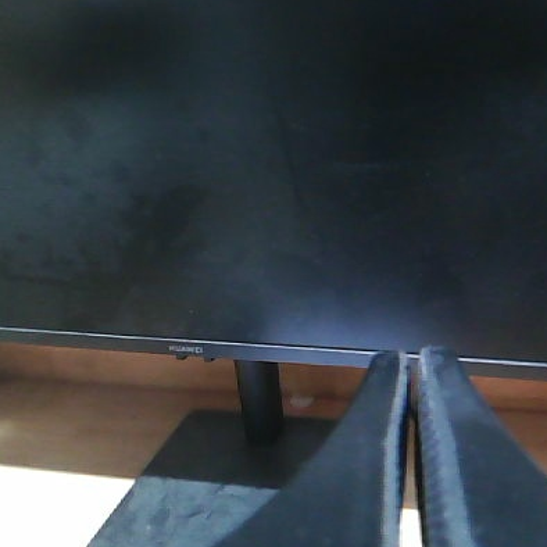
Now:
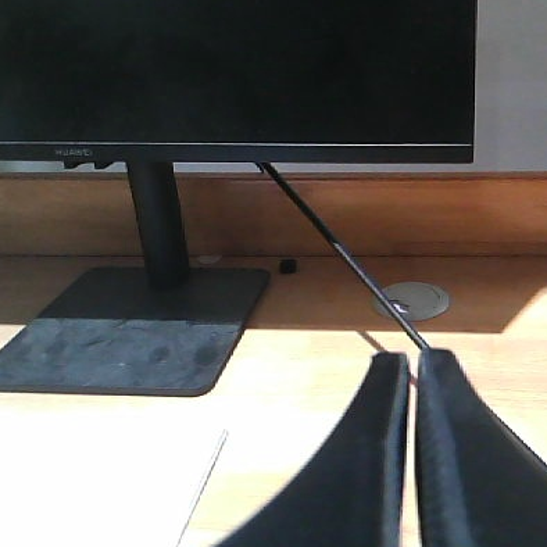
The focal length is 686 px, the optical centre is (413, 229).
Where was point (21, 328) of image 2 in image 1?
[129, 487]
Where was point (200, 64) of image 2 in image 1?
[306, 278]
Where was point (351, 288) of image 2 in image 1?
hidden
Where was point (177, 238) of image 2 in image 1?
[273, 397]
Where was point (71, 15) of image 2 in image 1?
[188, 230]
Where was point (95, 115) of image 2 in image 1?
[206, 317]
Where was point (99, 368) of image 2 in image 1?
out of view
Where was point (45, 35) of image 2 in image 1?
[163, 245]
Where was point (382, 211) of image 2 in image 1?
hidden
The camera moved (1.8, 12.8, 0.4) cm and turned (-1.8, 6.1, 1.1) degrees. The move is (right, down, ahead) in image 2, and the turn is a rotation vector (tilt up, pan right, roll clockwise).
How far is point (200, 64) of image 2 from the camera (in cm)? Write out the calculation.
Match in image 1: (306, 278)
Lens distortion: small
Without the rotation = (306, 278) rotated by (1.8, -6.1, -1.1) degrees = (231, 260)
Shift in y = 260 − 64 = 196 px
Pixels from centre = 260 − 229 = 31 px
Depth = (focal length × move down − pixels from centre × move ahead) / shift = (686 × 12.8 − 31 × 0.4) / 196 = (8780.8 − 12.4) / 196 = 8768.4 / 196 = 44.7 cm
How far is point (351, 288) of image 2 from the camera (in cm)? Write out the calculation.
Match in image 1: hidden, so can't triangulate
Depth by eye ≈ 63.7 cm
